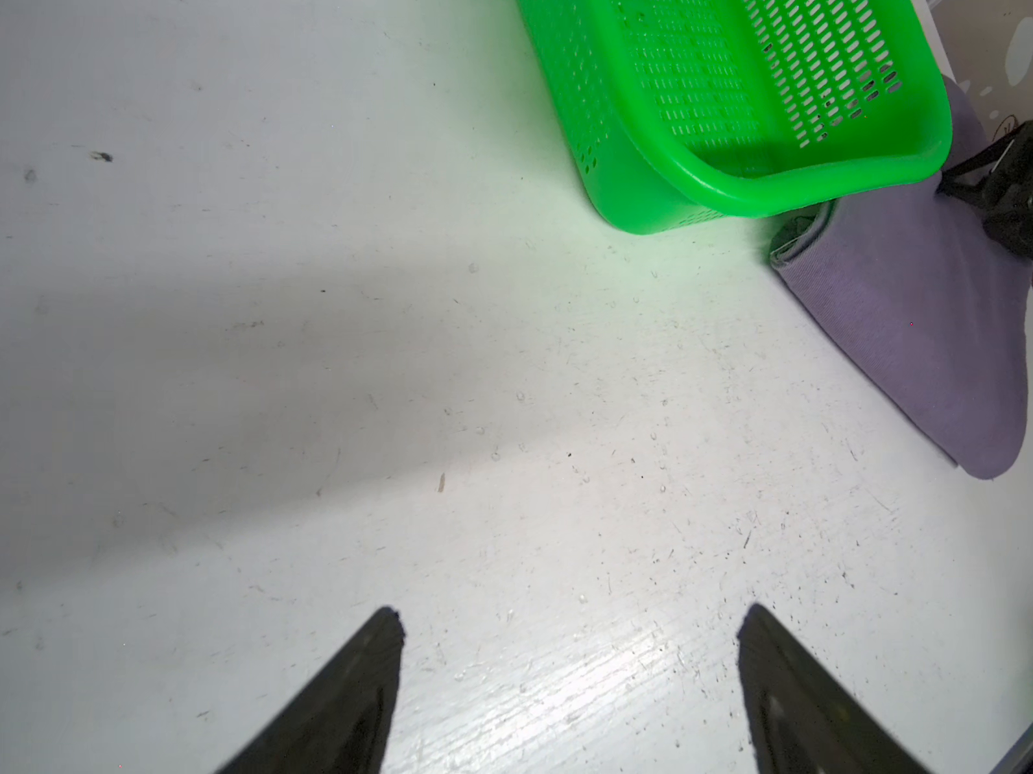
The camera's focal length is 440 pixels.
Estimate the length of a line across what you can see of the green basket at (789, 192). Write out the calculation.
Real size ≈ 25.2 cm
Edge pixels: (558, 115), (950, 115)
Size in pixels = 950 - 558 = 392 px
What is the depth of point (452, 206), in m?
0.239
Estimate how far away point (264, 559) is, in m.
0.175
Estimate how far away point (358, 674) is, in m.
0.075
